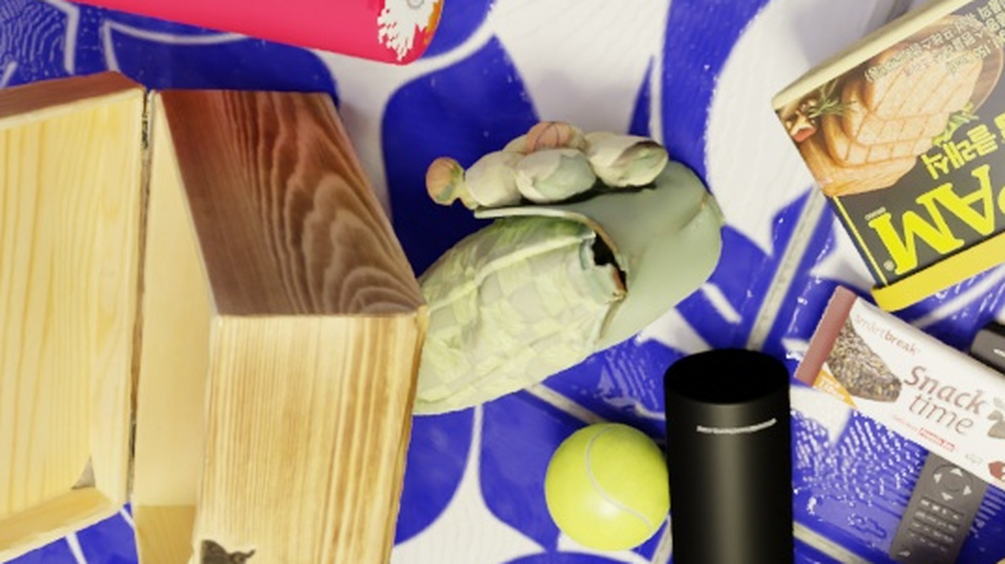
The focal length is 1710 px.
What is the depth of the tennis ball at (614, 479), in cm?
87.6
